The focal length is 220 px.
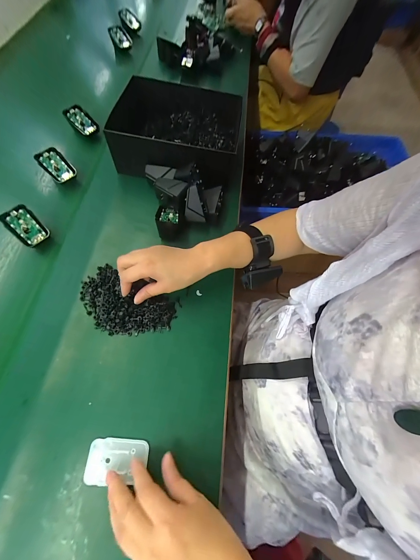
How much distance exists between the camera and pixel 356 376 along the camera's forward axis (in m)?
0.19

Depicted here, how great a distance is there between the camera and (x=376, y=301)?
7.72 inches

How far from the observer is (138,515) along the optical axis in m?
0.21

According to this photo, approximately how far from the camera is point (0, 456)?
0.27m

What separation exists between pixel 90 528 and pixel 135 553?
8.6cm

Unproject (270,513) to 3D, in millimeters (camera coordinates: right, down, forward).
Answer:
(97, 373, 356)

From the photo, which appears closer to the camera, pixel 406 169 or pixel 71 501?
pixel 406 169

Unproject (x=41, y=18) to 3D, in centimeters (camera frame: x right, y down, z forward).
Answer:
(-68.7, -106.7, 91.0)

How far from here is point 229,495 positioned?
36.8 centimetres

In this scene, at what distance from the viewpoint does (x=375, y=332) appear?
0.620 ft

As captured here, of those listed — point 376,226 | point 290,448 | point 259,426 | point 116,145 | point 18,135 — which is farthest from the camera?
point 18,135

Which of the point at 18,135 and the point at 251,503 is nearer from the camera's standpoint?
the point at 251,503

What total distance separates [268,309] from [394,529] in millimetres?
346

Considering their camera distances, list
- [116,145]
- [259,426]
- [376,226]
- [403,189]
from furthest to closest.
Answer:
[116,145]
[259,426]
[376,226]
[403,189]

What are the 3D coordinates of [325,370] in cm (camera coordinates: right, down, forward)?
(11.7, 9.2, 22.5)

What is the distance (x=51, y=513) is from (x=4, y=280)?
31.6 centimetres

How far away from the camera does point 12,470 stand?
0.26 m

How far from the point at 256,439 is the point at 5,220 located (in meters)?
0.53

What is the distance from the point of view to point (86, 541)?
0.24 metres

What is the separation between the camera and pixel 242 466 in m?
0.38

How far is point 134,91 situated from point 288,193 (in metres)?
0.50

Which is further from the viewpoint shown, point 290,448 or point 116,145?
point 116,145

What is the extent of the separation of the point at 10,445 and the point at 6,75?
1.78m
